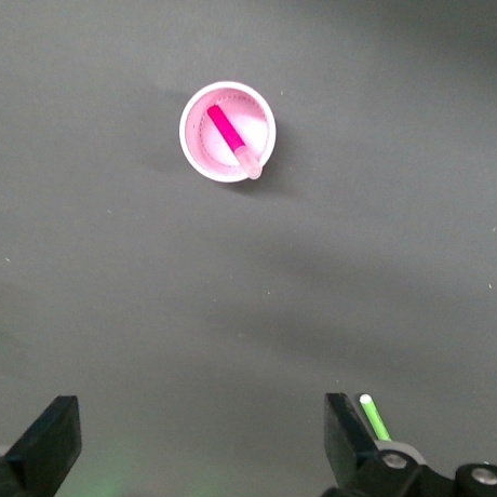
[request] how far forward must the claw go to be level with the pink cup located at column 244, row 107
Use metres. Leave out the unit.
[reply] 0.319
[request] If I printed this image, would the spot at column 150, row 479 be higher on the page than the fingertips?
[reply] no
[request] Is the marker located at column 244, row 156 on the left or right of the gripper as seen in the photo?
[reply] right
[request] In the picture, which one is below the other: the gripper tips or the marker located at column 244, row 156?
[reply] the gripper tips
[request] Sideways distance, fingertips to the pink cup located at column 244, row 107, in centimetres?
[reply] right: 2.6
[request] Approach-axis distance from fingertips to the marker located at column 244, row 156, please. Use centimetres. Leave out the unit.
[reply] 26.3
